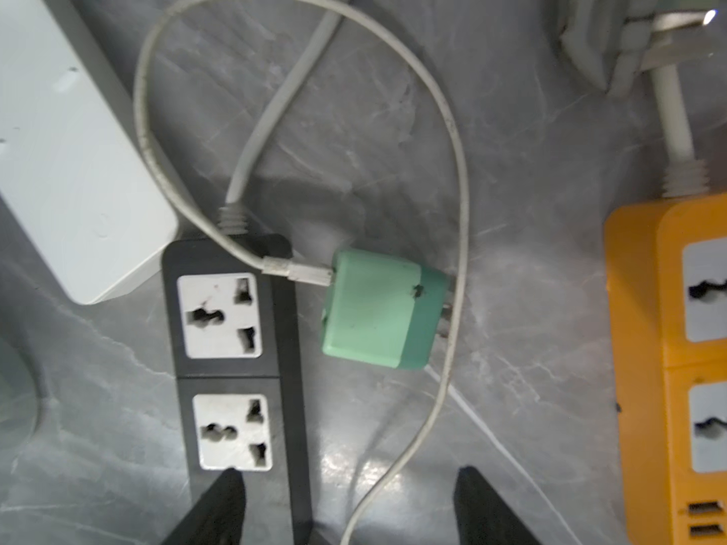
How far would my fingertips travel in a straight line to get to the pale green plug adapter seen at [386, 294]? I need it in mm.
67
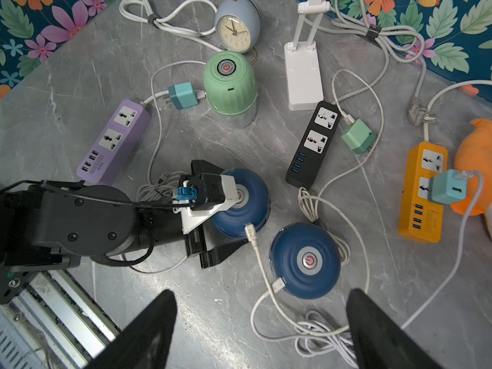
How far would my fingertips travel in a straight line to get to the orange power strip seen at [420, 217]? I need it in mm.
358
